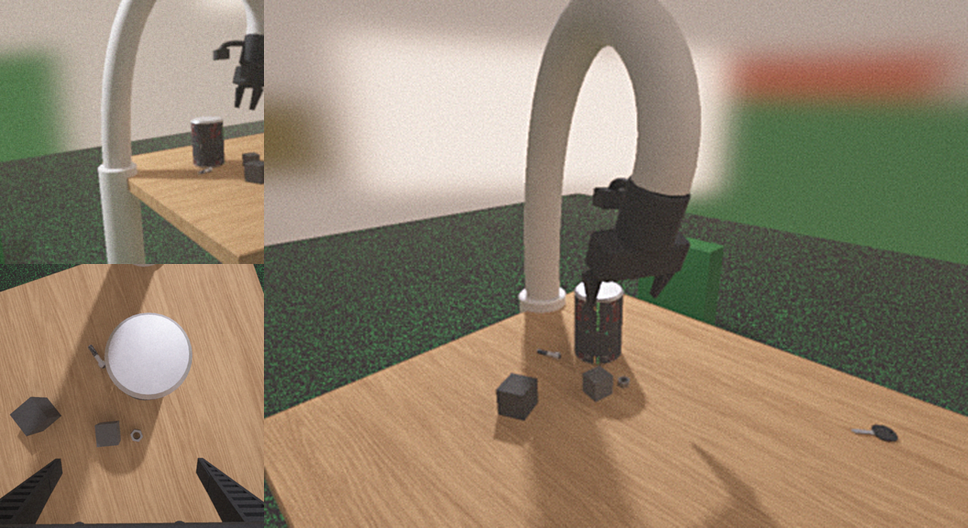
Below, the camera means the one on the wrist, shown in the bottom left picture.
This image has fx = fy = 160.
Question: Check which of the can at (148,356) and pixel (233,320) is farther from the camera.
Answer: pixel (233,320)

Question: What depth does the camera see the bolt at (97,357) at in meters? A rough figure will do.
Answer: 0.23

Question: What's the range from the camera to pixel (217,322) in meters? A rough figure will do.
Answer: 0.24

